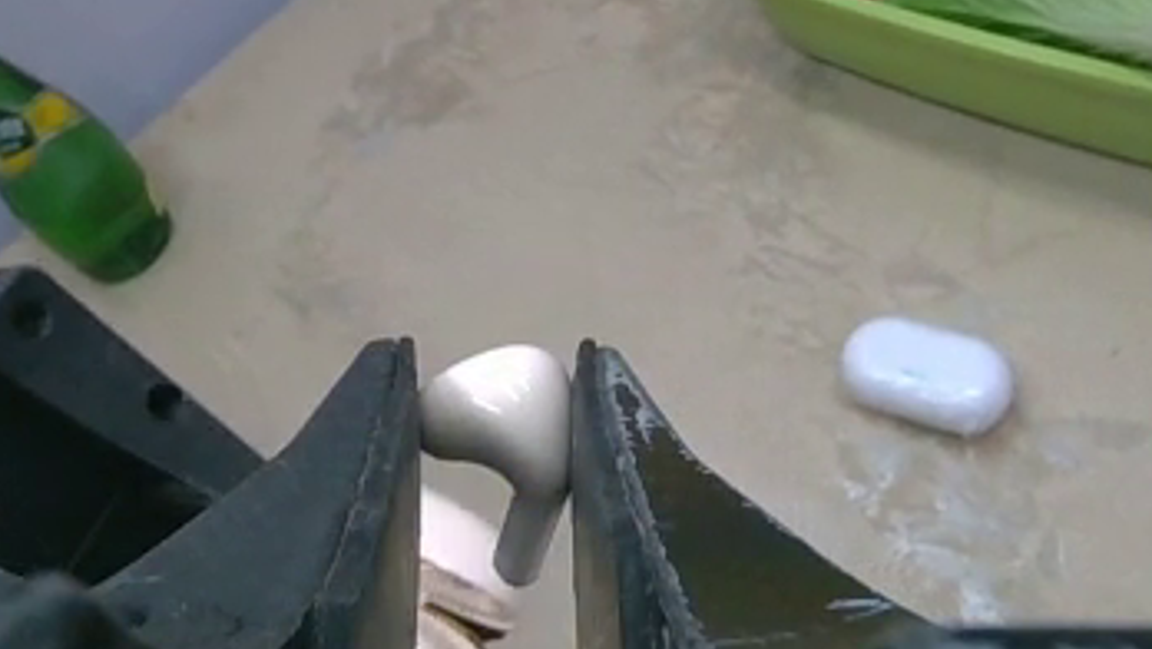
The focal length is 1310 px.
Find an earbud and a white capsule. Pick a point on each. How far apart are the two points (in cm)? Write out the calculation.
Earbud: pixel (498, 405), depth ≈ 14.0 cm
White capsule: pixel (931, 375), depth ≈ 50.4 cm
Gap in the image plane ≈ 16.9 cm
Depth gap = 50.4 - 14.0 = 36.4 cm
Straight-line distance = sqrt(gap in the image plane^2 + depth gap^2) = sqrt(16.9^2 + 36.4^2) = 40.1 cm
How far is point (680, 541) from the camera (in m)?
0.09
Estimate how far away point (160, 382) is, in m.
0.27
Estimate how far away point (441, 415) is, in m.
0.14
